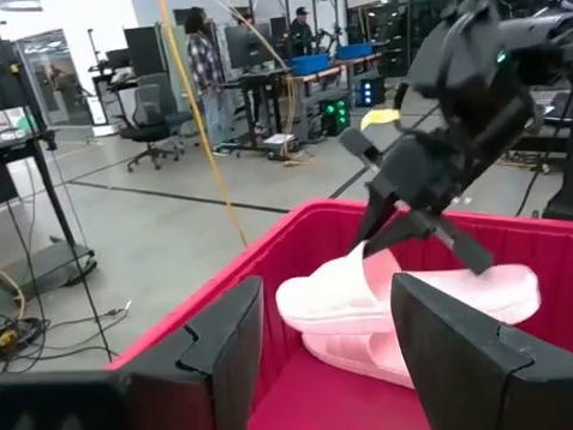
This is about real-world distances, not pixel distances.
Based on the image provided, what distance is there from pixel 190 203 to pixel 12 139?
1.589 meters

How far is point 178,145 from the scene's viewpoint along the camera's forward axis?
533.1cm

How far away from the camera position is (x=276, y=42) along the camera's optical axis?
4.746 m

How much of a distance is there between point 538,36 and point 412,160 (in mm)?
145

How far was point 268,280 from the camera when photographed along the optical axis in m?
0.509

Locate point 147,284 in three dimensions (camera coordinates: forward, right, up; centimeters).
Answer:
(247.1, -88.6, -44.0)

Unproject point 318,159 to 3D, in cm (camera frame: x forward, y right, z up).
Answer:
(435.1, 36.3, 62.3)

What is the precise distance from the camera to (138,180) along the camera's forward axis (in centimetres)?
447.8

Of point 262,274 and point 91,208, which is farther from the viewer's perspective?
point 91,208

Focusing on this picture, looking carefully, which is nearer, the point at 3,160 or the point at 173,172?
the point at 3,160

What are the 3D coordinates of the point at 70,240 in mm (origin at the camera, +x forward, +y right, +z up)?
(2726, -1520, -182)

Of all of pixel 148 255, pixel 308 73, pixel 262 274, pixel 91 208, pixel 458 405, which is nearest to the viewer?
pixel 458 405

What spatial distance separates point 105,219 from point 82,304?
135.7cm

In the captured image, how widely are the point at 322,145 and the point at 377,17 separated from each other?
7.938ft

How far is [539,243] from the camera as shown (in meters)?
0.469

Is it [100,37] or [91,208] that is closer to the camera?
[91,208]

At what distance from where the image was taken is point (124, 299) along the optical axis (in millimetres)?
2334

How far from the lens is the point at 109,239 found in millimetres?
3147

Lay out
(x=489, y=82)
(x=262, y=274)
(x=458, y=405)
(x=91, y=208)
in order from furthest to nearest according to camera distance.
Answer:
1. (x=91, y=208)
2. (x=262, y=274)
3. (x=489, y=82)
4. (x=458, y=405)

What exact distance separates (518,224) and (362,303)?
263 mm

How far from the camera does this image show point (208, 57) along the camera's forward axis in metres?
4.642

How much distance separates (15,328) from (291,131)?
11.989 feet

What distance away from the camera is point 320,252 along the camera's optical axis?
617 millimetres
